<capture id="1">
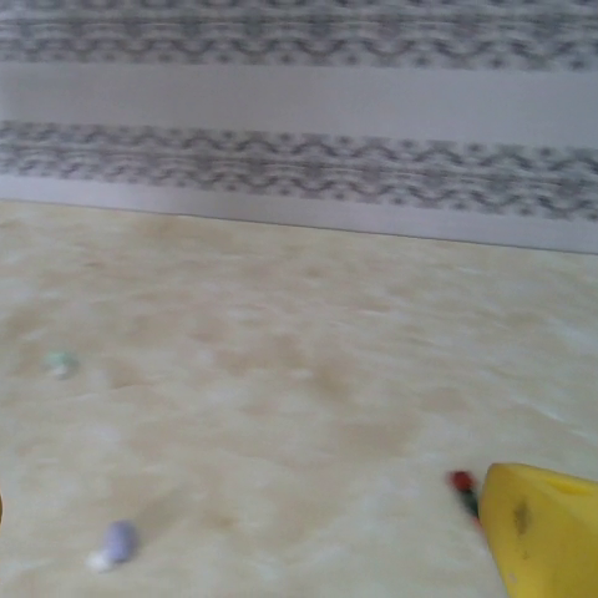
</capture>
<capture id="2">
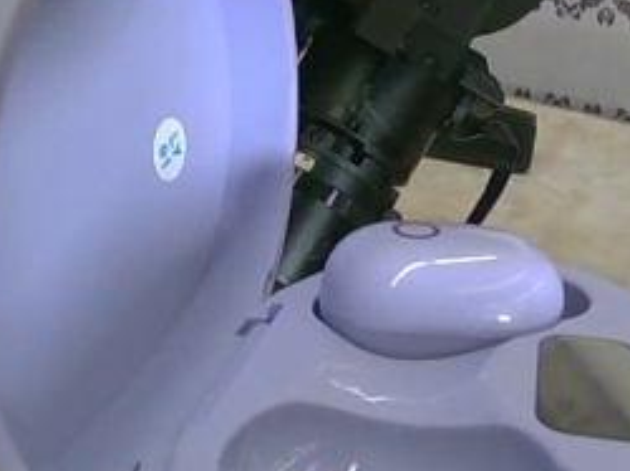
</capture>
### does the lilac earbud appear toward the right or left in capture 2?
right

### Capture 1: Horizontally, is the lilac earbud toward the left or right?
left

